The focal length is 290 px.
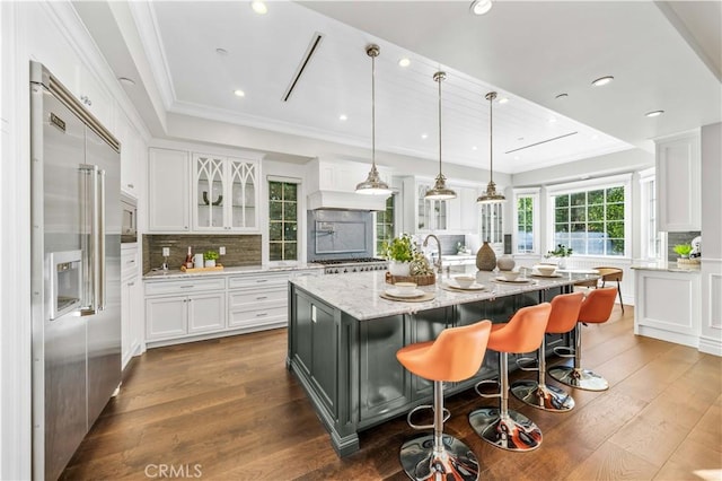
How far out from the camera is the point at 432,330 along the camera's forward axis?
7.02ft

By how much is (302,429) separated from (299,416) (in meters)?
0.16

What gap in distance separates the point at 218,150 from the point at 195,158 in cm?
30

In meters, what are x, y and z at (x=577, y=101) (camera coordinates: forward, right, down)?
(2.71, 2.03, -1.31)

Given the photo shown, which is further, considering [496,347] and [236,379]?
[236,379]

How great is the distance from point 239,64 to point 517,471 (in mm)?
3683

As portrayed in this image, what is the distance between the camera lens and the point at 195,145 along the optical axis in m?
3.77

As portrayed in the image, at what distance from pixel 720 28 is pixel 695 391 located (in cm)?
279

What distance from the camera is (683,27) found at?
181 cm

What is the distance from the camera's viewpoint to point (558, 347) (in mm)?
3102

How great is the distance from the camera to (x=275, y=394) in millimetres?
2402

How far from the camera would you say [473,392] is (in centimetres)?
244

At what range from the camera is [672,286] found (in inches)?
140

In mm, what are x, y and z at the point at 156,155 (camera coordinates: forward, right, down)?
(3602, -2553, -1062)

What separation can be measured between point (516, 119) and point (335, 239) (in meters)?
3.25

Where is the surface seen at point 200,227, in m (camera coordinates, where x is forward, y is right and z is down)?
(3.85, -2.14, -0.17)

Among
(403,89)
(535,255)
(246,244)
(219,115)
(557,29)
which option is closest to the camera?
(557,29)

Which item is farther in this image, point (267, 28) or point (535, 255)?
point (535, 255)

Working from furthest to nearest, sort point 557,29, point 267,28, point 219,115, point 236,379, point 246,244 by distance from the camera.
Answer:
point 246,244, point 219,115, point 236,379, point 267,28, point 557,29

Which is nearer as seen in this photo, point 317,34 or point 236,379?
point 317,34

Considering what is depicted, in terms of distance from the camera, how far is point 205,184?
12.8ft

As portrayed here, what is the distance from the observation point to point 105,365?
1.99m

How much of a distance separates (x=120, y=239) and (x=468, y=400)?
10.1 ft
